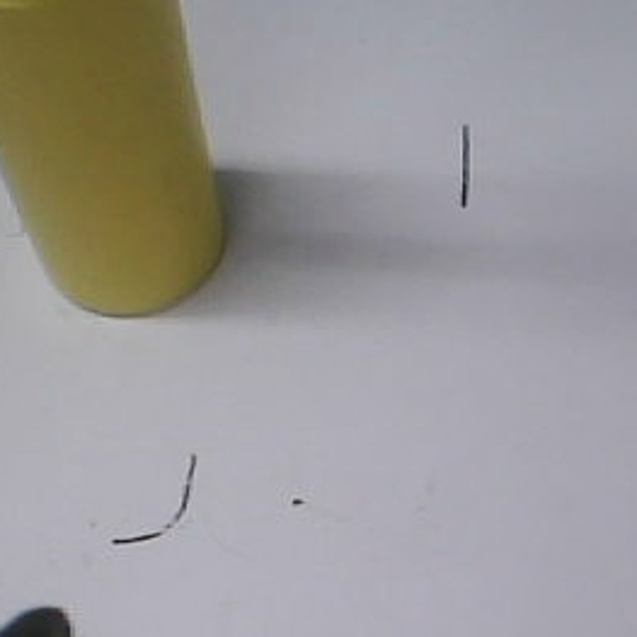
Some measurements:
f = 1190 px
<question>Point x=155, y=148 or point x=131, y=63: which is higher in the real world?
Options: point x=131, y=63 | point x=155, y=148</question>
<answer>point x=131, y=63</answer>
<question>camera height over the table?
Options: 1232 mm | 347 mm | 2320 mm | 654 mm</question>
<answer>347 mm</answer>
